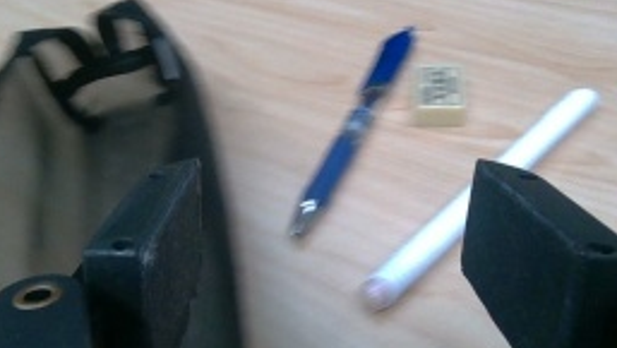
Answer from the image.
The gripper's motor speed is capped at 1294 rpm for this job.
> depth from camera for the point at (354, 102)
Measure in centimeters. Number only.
27.1
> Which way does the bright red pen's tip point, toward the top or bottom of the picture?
There's no red pen; it's blue.
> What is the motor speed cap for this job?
1294 rpm
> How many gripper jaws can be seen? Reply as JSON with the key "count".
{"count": 2}
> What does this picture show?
A robot gripper's dark jaws are over a light wooden surface holding a blue pen, a small beige block with dark markings, a white stick-like object and an open dark pouch.
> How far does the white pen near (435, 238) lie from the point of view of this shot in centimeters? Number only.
20.2
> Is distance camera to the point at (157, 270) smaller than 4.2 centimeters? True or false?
False
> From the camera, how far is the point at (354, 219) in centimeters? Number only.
22.3
